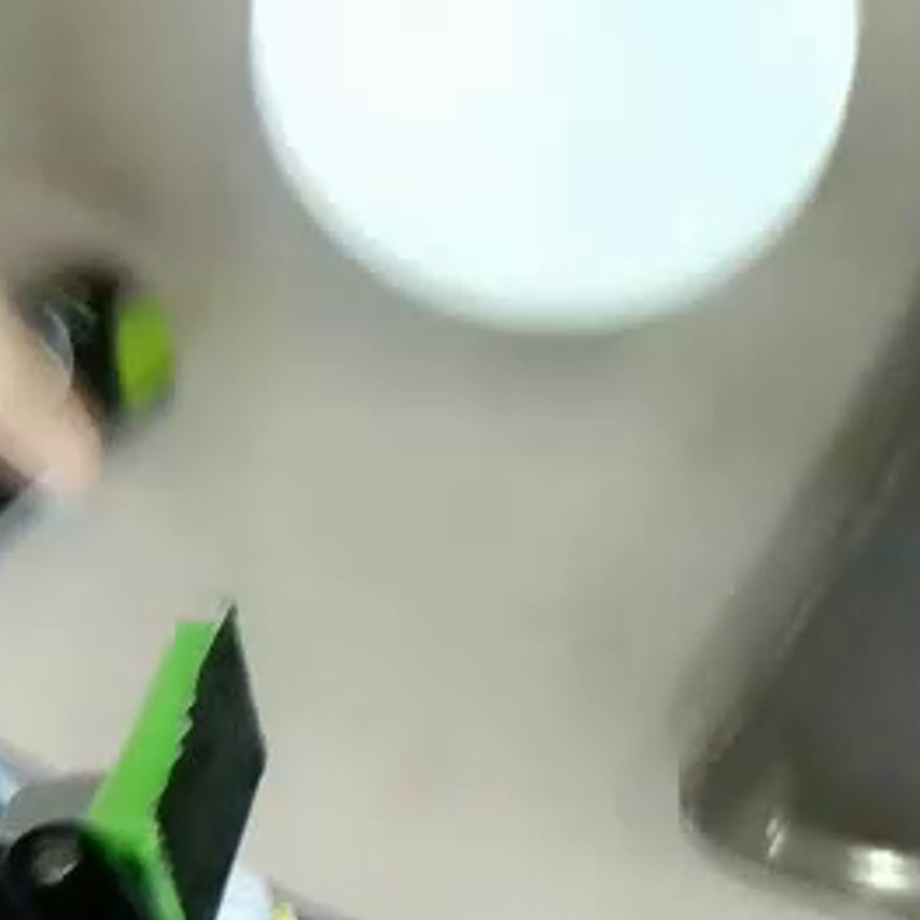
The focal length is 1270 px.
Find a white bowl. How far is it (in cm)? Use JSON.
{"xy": [554, 22], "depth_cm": 22.8}
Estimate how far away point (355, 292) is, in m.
0.303
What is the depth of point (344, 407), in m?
0.313
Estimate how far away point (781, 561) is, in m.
0.310
